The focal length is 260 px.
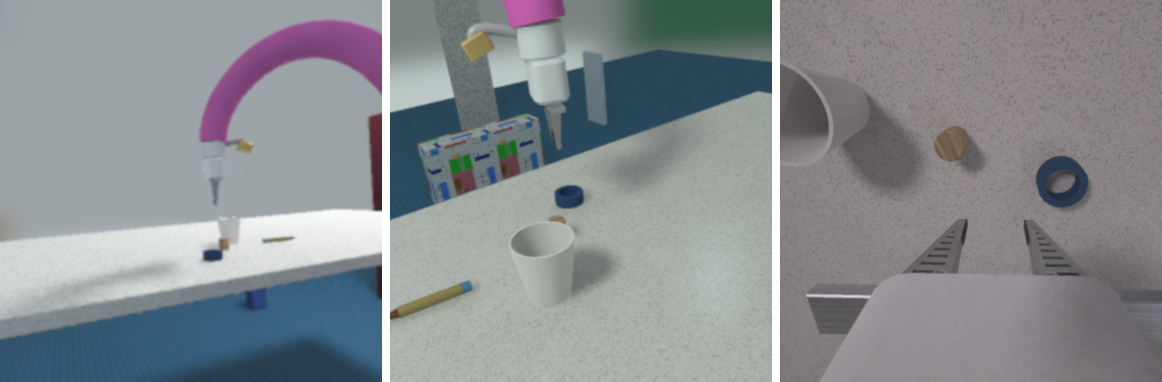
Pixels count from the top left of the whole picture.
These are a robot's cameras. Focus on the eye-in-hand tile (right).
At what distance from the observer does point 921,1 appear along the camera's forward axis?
216 millimetres

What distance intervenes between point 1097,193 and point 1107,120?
7.4cm

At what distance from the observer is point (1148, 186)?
0.25 metres

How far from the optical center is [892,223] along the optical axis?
306 millimetres

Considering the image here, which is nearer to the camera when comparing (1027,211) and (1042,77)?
(1042,77)

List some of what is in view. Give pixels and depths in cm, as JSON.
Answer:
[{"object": "cylinder", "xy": [951, 143], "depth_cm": 22.6}]

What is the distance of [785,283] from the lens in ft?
1.19

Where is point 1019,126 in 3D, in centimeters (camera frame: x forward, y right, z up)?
(24.4, 4.6, 6.1)

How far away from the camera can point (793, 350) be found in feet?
1.38

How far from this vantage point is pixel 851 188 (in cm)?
29.4

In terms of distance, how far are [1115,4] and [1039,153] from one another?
5.17 inches

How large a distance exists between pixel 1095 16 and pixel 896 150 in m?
0.21

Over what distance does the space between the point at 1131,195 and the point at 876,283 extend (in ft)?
1.05

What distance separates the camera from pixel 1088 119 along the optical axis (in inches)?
9.18

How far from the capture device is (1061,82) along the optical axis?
0.23 metres

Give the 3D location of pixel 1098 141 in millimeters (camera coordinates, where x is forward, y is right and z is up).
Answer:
(240, 122, 47)
